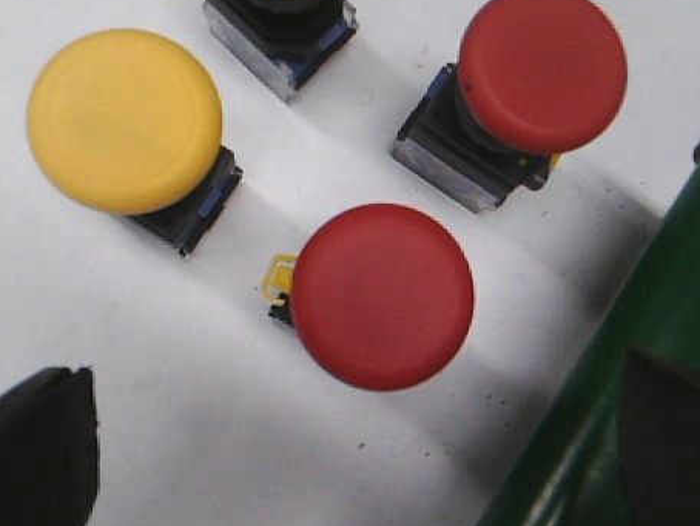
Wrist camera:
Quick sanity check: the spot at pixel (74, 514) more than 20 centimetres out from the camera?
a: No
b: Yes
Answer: a
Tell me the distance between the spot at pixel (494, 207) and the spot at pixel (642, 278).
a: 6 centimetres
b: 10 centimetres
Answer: a
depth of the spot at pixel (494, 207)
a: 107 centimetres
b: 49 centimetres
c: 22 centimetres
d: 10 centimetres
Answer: c
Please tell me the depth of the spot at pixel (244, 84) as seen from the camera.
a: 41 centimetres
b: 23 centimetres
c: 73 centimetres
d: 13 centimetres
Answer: b
